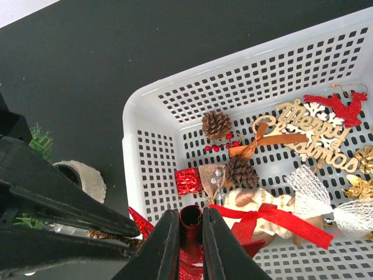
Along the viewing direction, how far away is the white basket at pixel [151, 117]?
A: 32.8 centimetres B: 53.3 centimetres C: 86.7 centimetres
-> A
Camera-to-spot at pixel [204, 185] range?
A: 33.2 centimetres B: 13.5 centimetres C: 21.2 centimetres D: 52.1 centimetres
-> A
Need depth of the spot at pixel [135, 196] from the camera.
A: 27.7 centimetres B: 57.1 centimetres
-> A
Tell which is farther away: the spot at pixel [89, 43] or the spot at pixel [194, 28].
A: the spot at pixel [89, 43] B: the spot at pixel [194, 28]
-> A
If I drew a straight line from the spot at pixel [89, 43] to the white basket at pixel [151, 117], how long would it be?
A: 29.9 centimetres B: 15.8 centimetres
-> A
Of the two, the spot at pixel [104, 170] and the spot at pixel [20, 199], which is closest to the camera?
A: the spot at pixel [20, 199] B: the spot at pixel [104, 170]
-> A
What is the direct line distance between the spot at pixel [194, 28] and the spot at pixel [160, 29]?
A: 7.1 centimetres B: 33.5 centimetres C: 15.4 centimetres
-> A
